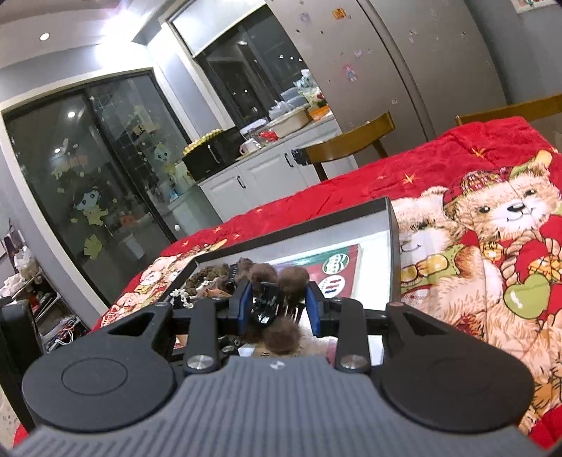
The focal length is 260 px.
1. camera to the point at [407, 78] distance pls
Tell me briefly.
Somewhere near 99.2 centimeters.
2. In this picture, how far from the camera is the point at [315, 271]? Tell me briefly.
27.8 centimeters from the camera.
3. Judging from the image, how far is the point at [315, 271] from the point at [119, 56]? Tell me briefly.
Looks like 271.9 centimeters.
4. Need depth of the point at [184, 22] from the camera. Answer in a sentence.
The point at [184, 22] sits about 185.3 centimeters away.
